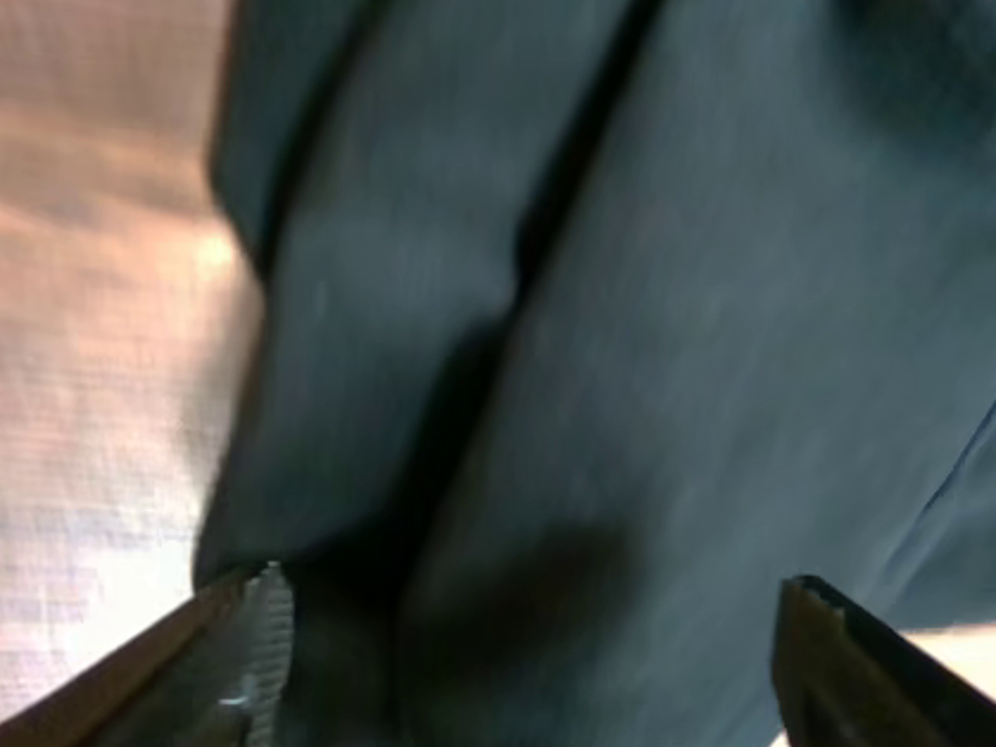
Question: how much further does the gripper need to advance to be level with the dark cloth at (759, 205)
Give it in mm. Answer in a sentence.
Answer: The gripper's remaining advance to be level with the dark cloth at (759, 205) is 57 millimetres.

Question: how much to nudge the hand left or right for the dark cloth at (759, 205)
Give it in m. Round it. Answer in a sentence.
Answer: The horizontal offset in the image from the tool tip to the dark cloth at (759, 205) is 0.04 metres right.

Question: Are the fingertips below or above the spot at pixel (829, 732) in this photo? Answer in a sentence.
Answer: In the photo, the fingertips are above the spot at pixel (829, 732).

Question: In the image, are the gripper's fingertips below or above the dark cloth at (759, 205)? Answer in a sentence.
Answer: In the image, the gripper's fingertips are below the dark cloth at (759, 205).

